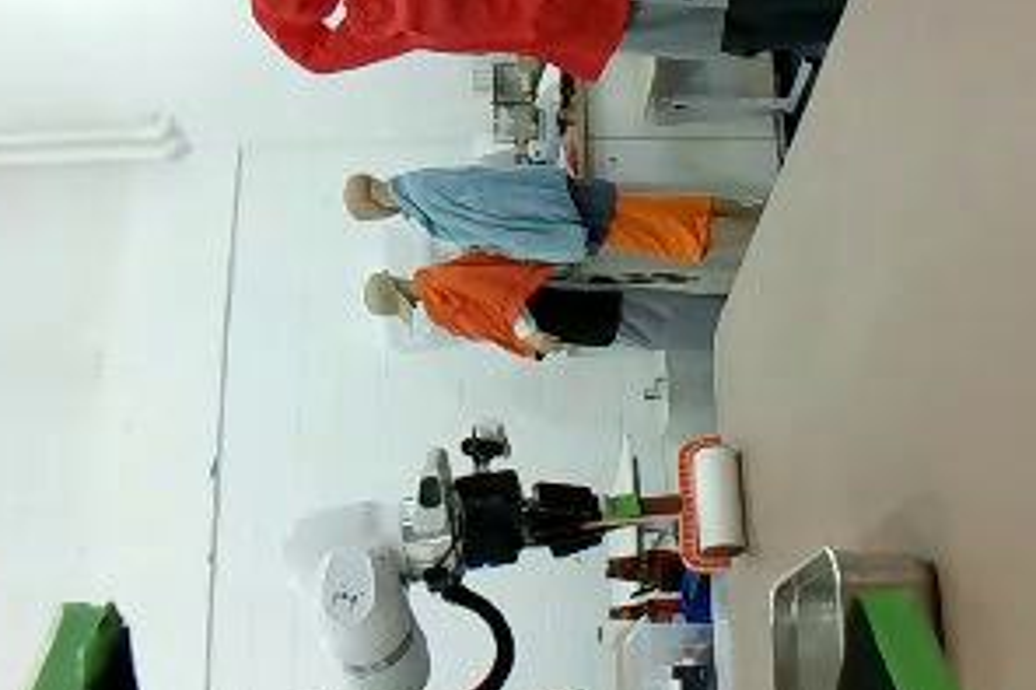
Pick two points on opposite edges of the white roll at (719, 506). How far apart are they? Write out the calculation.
Actual size ≈ 10.3 cm
Opposite edges: (719, 446), (719, 551)
Size in the image = 551 − 446 = 105 px
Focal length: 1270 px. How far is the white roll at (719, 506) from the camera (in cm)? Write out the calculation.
Depth = focal length × actual size / size in the image = 1270 × 10.3 / 105 = 124.6 cm
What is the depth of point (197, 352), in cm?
511.0
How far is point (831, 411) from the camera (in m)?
0.864
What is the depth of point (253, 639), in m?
4.808
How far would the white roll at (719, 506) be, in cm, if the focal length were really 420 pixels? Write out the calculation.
Depth = focal length × actual size / size in the image = 420 × 10.3 / 105 = 41.2 cm
